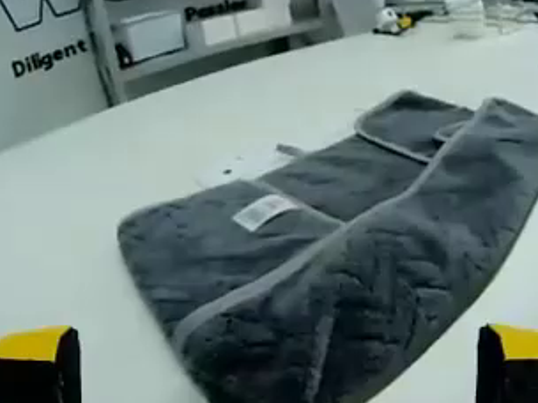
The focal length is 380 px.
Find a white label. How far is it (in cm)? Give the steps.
Location: (266, 209)
Endpoints: (238, 224), (289, 198)
Size in pixels = √((289 − 238)² + (224 − 198)²) = 57 px
Physical size ≈ 5.0 cm
Distance from the camera = focal length × physical size ÷ size in pixels = 380 × 5.0 ÷ 57 = 33.3 cm
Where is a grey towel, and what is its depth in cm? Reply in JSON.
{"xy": [340, 258], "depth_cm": 19.6}
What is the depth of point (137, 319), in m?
0.230
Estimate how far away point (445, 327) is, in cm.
18.1
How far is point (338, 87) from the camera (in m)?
0.662
